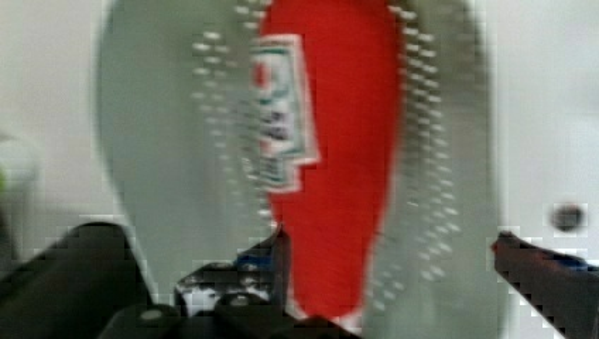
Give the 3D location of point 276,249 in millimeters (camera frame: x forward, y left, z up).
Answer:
(137, 10, -26)

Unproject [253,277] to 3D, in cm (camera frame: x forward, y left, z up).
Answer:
(11.9, 1.5, -3.0)

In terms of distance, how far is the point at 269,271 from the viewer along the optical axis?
0.12 meters

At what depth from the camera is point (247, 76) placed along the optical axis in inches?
11.11

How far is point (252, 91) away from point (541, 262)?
198mm

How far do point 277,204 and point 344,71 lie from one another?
8.8 centimetres

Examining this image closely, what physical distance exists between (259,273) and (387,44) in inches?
6.63

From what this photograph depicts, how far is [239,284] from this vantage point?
0.12 meters

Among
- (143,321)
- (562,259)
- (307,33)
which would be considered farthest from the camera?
(307,33)

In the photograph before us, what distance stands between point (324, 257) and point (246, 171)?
0.08 meters

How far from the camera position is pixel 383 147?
0.850 feet

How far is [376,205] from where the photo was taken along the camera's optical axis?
26.8 cm

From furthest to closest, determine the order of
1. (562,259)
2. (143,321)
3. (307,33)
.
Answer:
(307,33)
(562,259)
(143,321)

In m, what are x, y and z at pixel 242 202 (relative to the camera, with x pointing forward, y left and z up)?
(0.301, 0.045, -0.025)

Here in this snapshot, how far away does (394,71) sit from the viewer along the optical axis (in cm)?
25.0

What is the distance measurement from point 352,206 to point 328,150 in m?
0.04

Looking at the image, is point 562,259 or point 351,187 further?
point 351,187

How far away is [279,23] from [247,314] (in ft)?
0.60

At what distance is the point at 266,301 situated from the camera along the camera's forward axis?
0.10 m

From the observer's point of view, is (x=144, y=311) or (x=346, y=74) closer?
(x=144, y=311)

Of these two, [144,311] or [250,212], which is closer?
[144,311]

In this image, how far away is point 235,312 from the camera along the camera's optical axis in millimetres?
99

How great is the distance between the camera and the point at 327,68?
24.3cm
